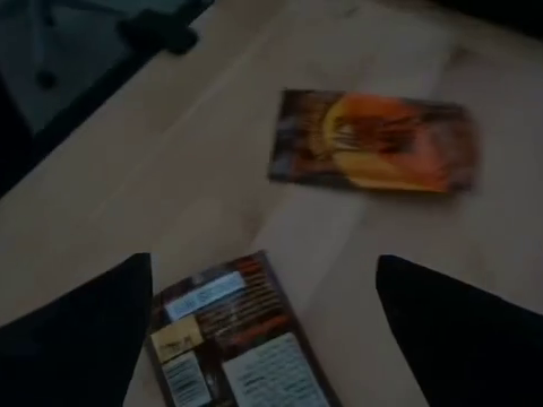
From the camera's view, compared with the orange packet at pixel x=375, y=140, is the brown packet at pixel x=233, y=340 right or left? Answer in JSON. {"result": "left"}
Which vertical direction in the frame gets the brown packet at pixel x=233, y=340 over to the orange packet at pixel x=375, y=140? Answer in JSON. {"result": "up"}
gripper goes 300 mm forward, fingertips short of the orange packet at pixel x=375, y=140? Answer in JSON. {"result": false}
